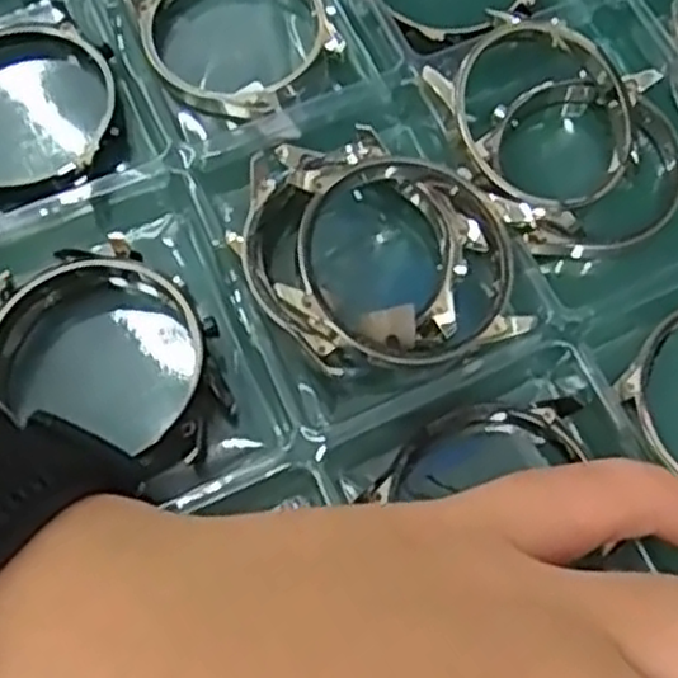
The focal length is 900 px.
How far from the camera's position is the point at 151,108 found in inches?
8.89

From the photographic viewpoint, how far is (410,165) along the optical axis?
195mm

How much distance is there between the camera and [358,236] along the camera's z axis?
22.7cm

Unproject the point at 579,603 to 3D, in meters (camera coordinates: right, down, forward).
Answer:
(0.037, 0.040, 0.141)

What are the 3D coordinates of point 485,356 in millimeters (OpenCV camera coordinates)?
(31, 3, 189)

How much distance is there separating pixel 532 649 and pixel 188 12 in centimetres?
18.0

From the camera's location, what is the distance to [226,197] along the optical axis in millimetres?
217

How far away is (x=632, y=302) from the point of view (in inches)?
8.28

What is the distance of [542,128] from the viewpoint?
0.222m

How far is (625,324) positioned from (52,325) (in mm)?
131

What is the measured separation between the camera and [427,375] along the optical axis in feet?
0.607

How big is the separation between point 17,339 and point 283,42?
0.324ft

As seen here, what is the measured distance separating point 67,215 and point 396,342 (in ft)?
0.282

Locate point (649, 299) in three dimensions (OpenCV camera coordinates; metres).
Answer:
(0.074, -0.010, 0.211)

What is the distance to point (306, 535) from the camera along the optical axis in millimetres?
144

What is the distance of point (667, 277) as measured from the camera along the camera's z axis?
0.694 feet

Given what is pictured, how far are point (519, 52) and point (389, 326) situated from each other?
0.093 m

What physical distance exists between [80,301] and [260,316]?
1.73 inches
